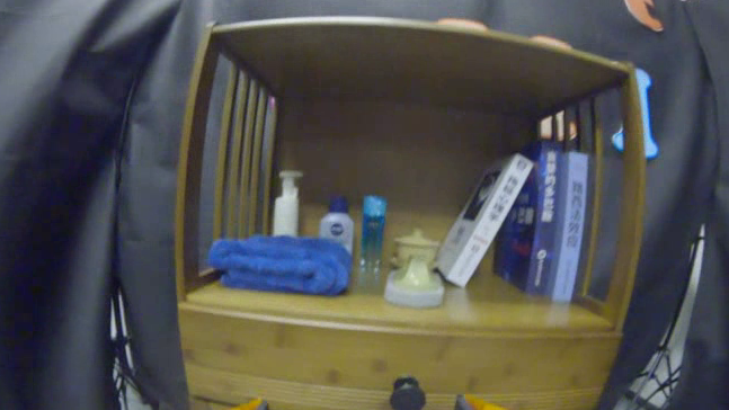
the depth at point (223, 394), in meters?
From the viewpoint of this photo, point (223, 394) is 0.371 meters away.
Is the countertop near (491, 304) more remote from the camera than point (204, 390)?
Yep
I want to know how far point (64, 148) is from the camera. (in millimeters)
The distance between the lens and point (64, 148) is 575 millimeters.
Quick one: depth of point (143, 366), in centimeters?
Point (143, 366) is at a depth of 75.2 centimeters.
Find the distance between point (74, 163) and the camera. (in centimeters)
The depth of point (74, 163) is 61.3 centimeters.
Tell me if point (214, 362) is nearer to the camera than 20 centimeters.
Nope
